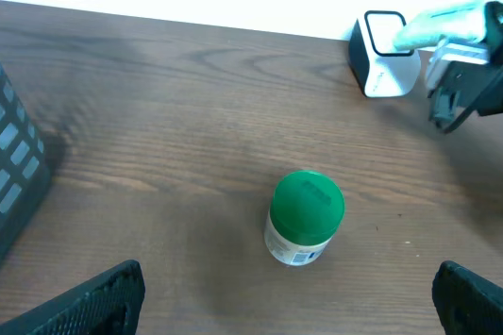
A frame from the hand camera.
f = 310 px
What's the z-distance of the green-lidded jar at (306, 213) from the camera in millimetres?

roughly 266 millimetres

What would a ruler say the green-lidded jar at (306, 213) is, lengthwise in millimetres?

roughly 99 millimetres

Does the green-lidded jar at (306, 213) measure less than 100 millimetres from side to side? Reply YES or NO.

YES

